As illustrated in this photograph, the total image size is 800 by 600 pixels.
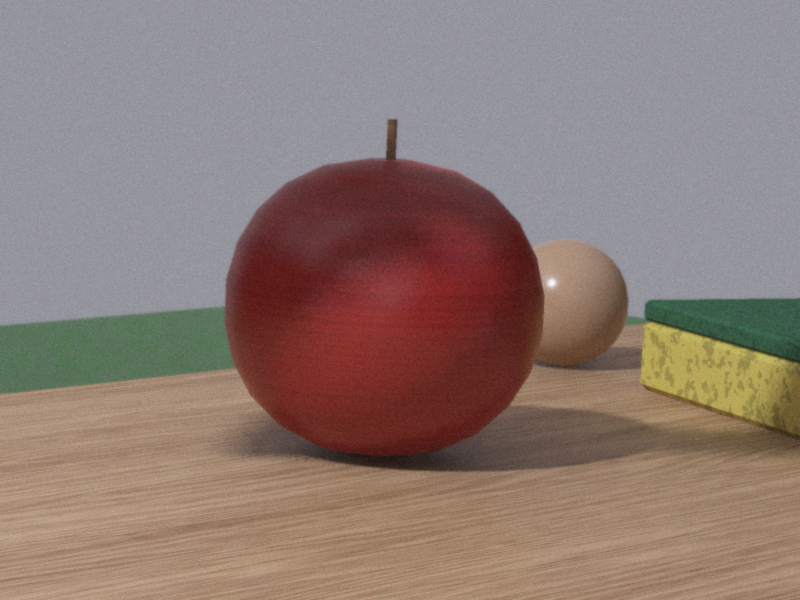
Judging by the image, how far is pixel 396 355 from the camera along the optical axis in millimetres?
648

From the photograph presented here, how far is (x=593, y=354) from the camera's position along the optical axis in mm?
846

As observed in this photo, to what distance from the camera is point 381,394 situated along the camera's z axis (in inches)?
25.69

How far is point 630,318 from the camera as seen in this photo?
269.63 inches

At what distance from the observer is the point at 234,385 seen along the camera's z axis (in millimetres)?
786

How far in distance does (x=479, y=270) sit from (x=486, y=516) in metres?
0.068

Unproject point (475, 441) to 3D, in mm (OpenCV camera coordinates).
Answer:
(20, 37, 714)

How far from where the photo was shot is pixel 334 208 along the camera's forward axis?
657mm

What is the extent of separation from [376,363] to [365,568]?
3.86 inches

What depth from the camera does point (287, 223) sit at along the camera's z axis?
66.1 centimetres

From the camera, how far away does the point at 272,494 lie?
2.070 ft

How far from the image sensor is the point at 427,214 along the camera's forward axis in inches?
25.82

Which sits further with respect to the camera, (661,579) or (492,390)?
(492,390)

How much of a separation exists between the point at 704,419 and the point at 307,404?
0.498 ft

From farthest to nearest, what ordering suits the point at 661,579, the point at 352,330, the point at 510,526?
the point at 352,330 > the point at 510,526 > the point at 661,579

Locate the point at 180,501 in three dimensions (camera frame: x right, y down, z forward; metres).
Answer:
(-0.050, 0.046, 0.618)

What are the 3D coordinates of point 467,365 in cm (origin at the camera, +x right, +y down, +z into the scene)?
(1.6, 1.6, 65.5)

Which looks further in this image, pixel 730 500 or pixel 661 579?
pixel 730 500

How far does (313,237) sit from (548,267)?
0.196m

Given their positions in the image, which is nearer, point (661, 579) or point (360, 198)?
point (661, 579)

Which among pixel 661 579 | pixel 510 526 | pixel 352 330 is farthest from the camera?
pixel 352 330

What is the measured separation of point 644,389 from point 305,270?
193mm

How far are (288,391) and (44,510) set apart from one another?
0.272ft
